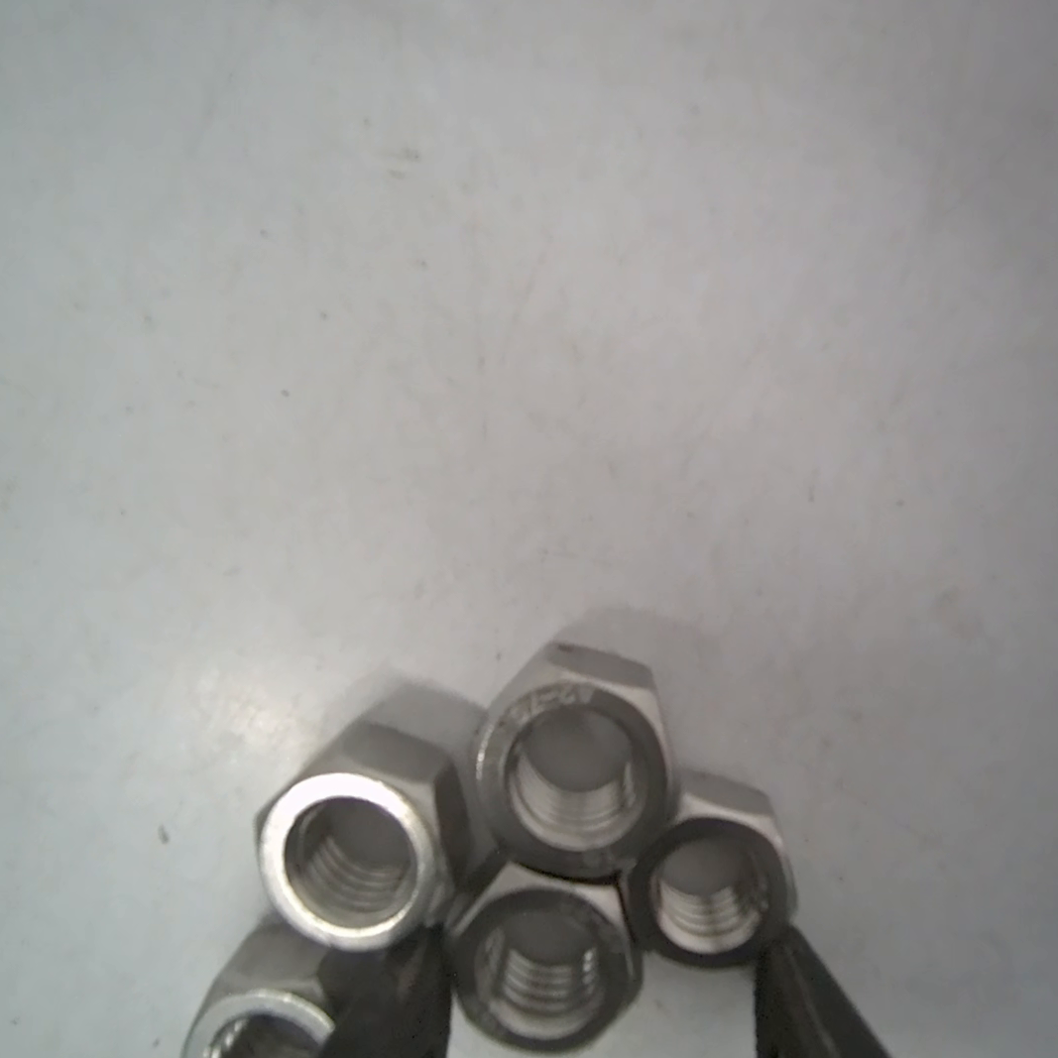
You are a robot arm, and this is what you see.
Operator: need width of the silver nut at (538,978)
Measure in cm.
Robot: 2.5
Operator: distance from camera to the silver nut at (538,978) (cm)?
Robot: 8.9
